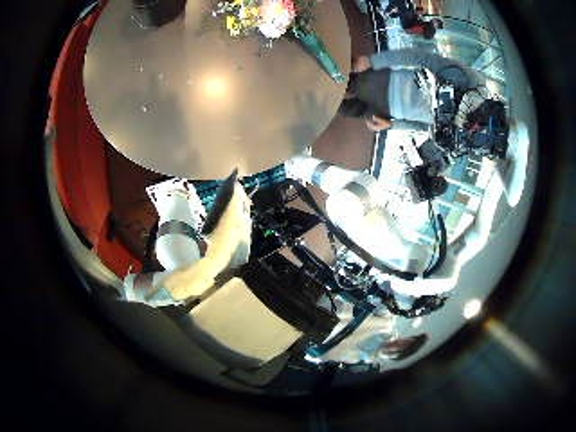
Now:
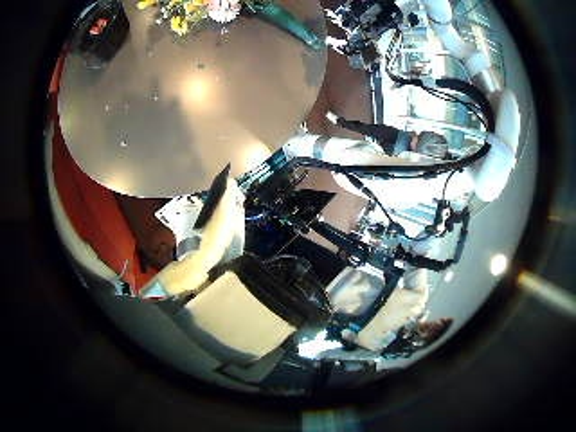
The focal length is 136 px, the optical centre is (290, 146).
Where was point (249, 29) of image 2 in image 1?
[287, 50]
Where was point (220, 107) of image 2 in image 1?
[244, 110]
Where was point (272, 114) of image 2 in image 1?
[286, 130]
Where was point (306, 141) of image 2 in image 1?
[308, 163]
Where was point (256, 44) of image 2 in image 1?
[289, 65]
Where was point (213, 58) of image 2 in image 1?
[251, 65]
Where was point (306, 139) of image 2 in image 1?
[309, 161]
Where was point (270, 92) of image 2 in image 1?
[290, 110]
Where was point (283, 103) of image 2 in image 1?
[298, 123]
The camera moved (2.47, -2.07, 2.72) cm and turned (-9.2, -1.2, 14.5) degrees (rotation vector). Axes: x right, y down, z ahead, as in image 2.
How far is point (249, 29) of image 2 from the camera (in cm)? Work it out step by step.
In image 1: (287, 50)
Lens distortion: too large to triangulate
Depth: about 26.0 cm
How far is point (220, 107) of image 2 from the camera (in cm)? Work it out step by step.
In image 1: (244, 110)
Lens distortion: too large to triangulate
Depth: about 26.9 cm
